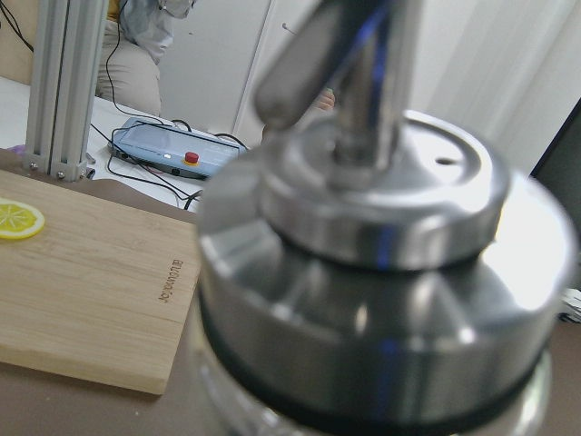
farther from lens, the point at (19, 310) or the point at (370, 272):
point at (19, 310)
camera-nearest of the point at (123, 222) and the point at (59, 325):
point at (59, 325)
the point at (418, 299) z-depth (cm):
15.9
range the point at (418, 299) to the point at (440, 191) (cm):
5.0
